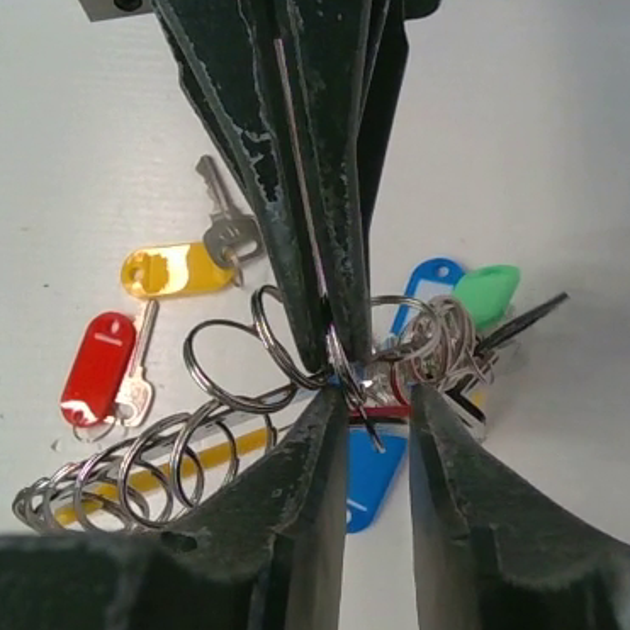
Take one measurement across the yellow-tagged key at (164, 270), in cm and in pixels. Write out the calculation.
Actual size ≈ 4.3 cm
Edges: (120, 276), (218, 265)
Size in the image = √((218 − 120)² + (276 − 265)²) = 99 px
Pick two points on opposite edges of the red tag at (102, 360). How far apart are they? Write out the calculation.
Actual size ≈ 4.9 cm
Edges: (78, 427), (120, 312)
Size in the image = √((120 − 78)² + (427 − 312)²) = 122 px
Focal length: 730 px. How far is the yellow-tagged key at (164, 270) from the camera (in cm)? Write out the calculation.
Depth = focal length × actual size ÷ size in the image = 730 × 4.3 ÷ 99 = 31.7 cm
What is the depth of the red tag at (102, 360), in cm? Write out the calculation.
Depth = focal length × actual size ÷ size in the image = 730 × 4.9 ÷ 122 = 29.3 cm
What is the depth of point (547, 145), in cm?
30.0
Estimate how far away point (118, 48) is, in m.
0.331
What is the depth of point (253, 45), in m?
0.113
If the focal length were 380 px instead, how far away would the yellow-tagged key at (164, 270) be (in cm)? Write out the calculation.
Depth = focal length × actual size ÷ size in the image = 380 × 4.3 ÷ 99 = 16.5 cm
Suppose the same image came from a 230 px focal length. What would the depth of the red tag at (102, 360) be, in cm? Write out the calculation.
Depth = focal length × actual size ÷ size in the image = 230 × 4.9 ÷ 122 = 9.2 cm
